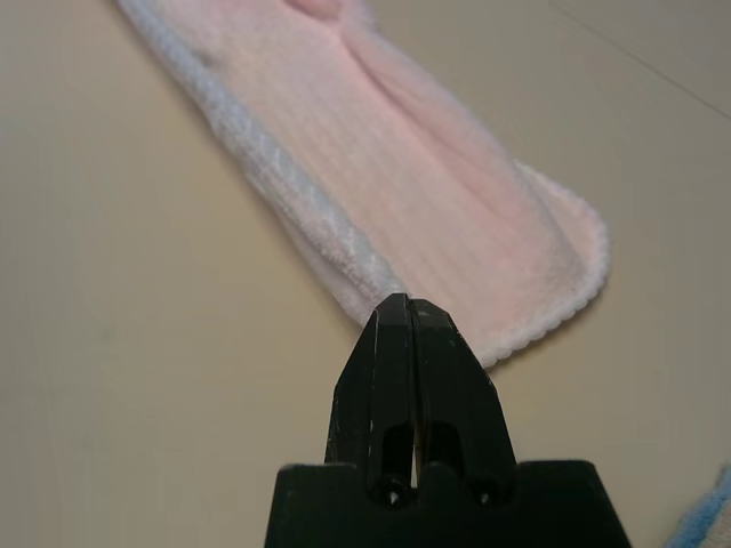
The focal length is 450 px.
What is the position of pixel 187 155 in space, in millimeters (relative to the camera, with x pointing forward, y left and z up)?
(240, 94, 65)

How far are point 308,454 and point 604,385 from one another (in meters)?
0.13

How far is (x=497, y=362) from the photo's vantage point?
0.19 meters

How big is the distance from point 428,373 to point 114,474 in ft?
0.42

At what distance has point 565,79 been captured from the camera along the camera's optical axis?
33.6cm

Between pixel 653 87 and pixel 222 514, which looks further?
pixel 653 87

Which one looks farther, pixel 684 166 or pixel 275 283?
pixel 684 166

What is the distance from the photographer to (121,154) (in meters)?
0.24

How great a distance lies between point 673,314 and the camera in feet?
0.71

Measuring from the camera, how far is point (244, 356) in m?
0.18

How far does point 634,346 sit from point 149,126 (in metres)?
0.28

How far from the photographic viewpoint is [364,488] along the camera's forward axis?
64mm

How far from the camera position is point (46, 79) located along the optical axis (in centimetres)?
27.4

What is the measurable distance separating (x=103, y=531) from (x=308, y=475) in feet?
0.40

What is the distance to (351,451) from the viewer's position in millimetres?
74

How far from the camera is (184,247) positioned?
0.21 meters

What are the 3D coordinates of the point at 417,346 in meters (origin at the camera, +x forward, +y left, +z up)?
(0.097, -0.012, -0.015)

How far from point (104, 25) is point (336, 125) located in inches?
7.58

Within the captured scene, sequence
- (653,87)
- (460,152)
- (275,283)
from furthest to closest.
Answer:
(653,87), (460,152), (275,283)

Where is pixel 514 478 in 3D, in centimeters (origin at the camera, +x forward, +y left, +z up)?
(6.6, -2.3, -3.0)

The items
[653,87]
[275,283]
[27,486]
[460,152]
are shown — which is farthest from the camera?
[653,87]

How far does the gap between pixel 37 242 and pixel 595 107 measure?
13.89 inches
